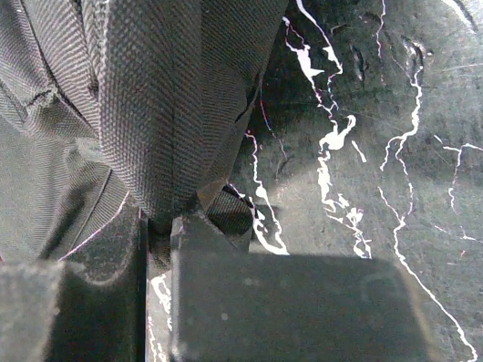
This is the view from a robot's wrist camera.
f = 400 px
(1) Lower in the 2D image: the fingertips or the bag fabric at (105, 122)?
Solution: the fingertips
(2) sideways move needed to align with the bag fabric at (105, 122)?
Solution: 13 mm to the left
